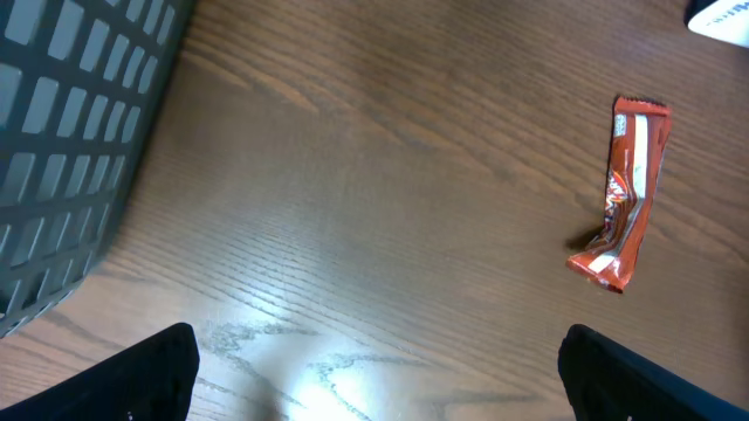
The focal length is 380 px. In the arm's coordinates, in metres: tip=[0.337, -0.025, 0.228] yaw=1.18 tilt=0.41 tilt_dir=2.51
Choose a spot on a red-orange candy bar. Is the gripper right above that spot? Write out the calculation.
Red-orange candy bar: at (604, 263)
Where the gripper would land: (347, 233)
Error right in the image ≈ 0.215 m
Error up in the image ≈ -0.022 m
Image right, in the arm's axes = (cos(yaw), sin(yaw)) = (cos(1.18), sin(1.18)) = (0.381, 0.925)
Image up, in the arm's axes = (-sin(yaw), cos(yaw)) = (-0.925, 0.381)
Move = error right * image right + error up * image up = 0.215 * (0.381, 0.925) + (-0.022) * (-0.925, 0.381) = (0.102, 0.190) m
Target = tip + move = (0.337, -0.025) + (0.102, 0.190) = (0.439, 0.165) m
Distance to move = sqrt(0.102^2 + 0.190^2) = 0.216 m
Lined up (within 0.02 m)? 0.216 >= 0.02, so no
